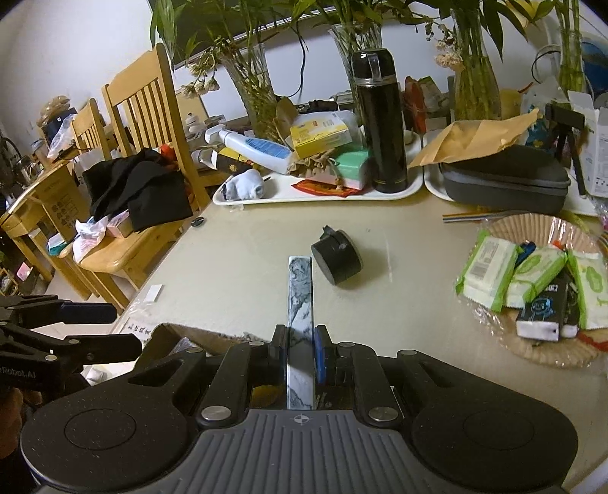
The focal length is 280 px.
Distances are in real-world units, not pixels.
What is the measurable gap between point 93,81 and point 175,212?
154.8cm

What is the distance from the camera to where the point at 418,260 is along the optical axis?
34.9 cm

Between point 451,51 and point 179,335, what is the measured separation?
516 mm

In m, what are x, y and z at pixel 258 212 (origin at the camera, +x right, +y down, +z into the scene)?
(-0.079, -0.096, 0.530)

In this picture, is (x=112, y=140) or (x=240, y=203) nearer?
(x=240, y=203)

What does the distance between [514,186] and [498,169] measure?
0.033 m

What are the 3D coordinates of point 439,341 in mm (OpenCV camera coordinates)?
(145, 81, 264)

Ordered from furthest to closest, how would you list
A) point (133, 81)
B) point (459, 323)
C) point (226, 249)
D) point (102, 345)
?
point (133, 81) → point (226, 249) → point (459, 323) → point (102, 345)

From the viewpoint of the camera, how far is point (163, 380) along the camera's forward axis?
0.069 m

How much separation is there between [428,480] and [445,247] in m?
0.363

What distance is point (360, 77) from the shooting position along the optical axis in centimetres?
33.8

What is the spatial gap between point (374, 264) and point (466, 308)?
0.135m

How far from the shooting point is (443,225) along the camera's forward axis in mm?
377

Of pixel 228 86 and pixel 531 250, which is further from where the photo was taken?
pixel 228 86

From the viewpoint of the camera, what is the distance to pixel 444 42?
274 mm

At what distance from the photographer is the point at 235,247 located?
0.474 metres

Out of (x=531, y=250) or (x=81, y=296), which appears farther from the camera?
(x=81, y=296)

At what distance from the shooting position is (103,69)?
1.136m

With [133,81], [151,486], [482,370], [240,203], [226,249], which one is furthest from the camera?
[133,81]

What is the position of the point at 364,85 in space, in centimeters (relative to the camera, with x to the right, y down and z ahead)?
(9.1, -25.5, 34.2)

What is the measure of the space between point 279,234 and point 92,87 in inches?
75.88

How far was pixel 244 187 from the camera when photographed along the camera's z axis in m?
0.539

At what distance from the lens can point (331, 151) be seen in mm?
456
